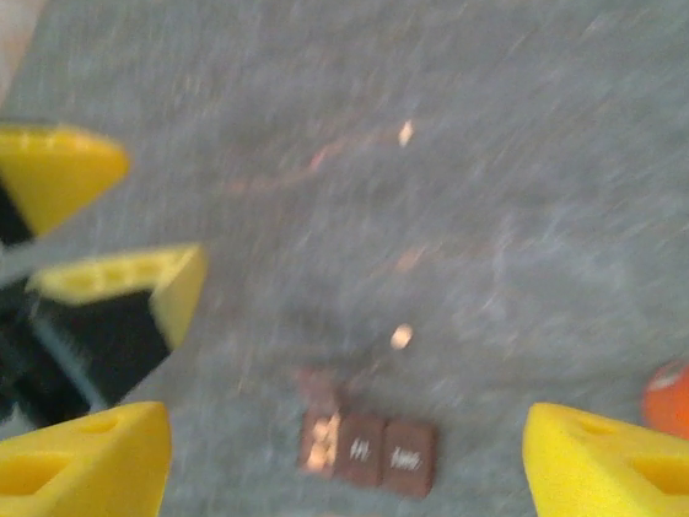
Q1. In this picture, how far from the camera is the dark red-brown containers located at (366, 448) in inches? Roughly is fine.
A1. 11 inches.

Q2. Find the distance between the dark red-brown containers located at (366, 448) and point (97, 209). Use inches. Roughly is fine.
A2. 14 inches.

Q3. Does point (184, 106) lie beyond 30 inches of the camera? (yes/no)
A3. No.

